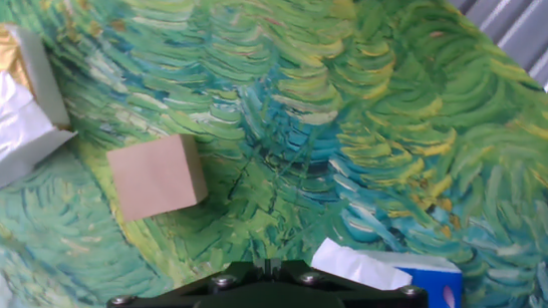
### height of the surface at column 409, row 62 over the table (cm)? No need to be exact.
0 centimetres.

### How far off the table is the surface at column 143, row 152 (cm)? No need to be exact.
6 centimetres.

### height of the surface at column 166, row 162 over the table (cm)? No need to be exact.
6 centimetres.

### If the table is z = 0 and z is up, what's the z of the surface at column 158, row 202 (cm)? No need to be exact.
6 centimetres.

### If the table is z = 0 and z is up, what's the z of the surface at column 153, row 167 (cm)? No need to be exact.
6 centimetres.

